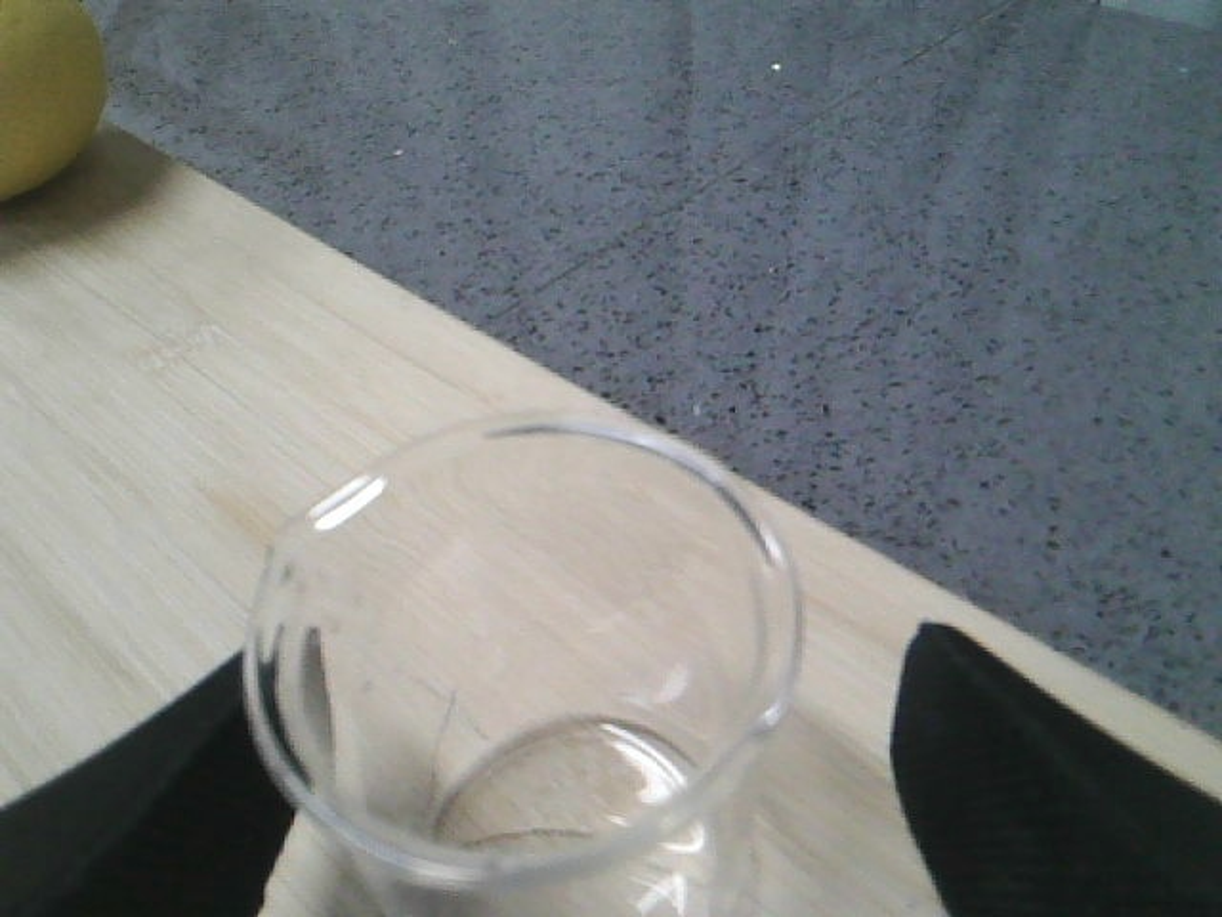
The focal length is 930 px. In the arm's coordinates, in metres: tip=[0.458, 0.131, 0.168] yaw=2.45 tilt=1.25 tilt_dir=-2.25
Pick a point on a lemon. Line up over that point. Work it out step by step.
Lemon: pixel (52, 71)
Where the gripper would land: (630, 789)
Gap right in the image ≈ -0.136 m
Gap up in the image ≈ 0.170 m
Image right, in the arm's axes = (cos(yaw), sin(yaw)) = (cos(2.45), sin(2.45)) = (-0.770, 0.638)
Image up, in the arm's axes = (-sin(yaw), cos(yaw)) = (-0.638, -0.770)
Move = gap right * image right + gap up * image up = -0.136 * (-0.770, 0.638) + 0.170 * (-0.638, -0.770) = (-0.004, -0.218) m
Goal = tip + move = (0.458, 0.131) + (-0.004, -0.218) = (0.454, -0.087) m
Distance to move = sqrt((-0.004)^2 + (-0.218)^2) = 0.218 m
Lined up before moving (within 0.02 m)? 0.218 >= 0.02, so no
